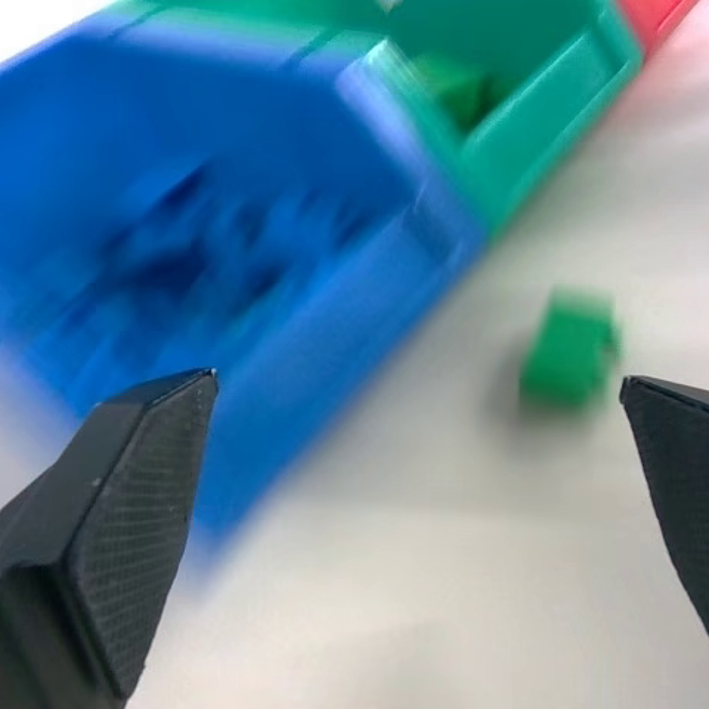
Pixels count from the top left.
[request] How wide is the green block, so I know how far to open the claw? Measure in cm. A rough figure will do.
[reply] roughly 2 cm
